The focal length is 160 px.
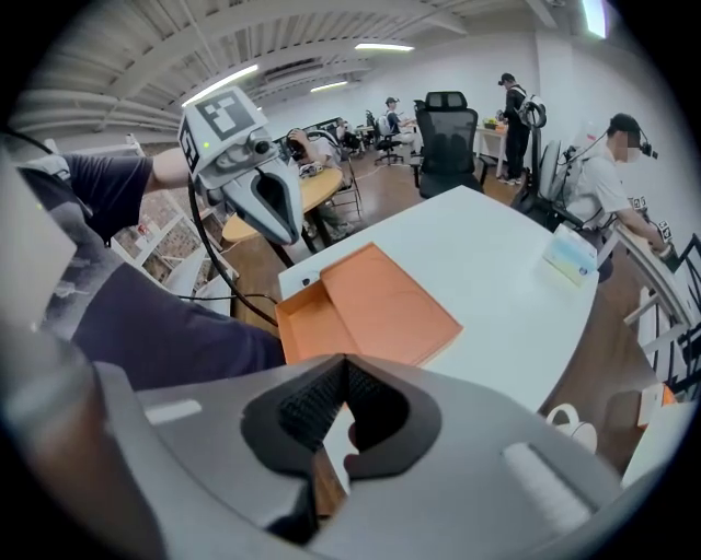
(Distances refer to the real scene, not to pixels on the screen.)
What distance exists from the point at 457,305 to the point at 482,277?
0.102 meters

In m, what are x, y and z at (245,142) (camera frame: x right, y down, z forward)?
(-0.113, -0.146, 0.133)

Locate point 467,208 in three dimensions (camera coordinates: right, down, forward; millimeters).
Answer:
(402, -233, 473)

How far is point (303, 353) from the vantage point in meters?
0.315

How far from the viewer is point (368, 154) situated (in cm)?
386.9

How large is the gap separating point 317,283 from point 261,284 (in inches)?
67.28

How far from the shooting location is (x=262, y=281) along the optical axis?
5.926 ft

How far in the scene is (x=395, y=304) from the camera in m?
0.260

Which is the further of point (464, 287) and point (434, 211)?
point (434, 211)

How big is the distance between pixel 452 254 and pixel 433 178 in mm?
1276

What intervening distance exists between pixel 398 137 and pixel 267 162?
375.8 centimetres

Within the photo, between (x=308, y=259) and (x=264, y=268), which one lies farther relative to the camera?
(x=264, y=268)

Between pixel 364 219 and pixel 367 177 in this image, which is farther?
pixel 367 177

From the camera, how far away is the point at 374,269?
0.320 meters

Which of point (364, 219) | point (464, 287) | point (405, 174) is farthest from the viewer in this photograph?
point (405, 174)

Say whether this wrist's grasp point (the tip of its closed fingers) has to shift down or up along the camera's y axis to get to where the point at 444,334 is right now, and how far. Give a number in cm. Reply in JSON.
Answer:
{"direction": "down", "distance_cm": 2.8}

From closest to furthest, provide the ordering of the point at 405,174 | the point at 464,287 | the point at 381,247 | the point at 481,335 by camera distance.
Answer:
the point at 481,335 < the point at 464,287 < the point at 381,247 < the point at 405,174

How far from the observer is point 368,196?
228.3cm

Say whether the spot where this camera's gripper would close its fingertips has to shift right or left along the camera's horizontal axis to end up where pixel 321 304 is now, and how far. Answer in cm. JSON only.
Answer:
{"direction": "left", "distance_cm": 5.9}

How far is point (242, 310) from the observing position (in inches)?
62.50

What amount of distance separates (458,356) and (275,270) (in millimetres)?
1958

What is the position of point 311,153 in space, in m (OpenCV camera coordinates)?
(-0.313, -1.005, 1.152)

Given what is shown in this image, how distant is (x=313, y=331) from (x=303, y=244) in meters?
1.829

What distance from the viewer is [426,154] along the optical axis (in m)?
1.208

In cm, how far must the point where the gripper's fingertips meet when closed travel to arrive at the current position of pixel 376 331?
14.8

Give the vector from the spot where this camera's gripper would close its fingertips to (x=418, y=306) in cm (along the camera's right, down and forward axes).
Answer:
(11.5, -0.5, 13.8)

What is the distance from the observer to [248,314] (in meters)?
1.530
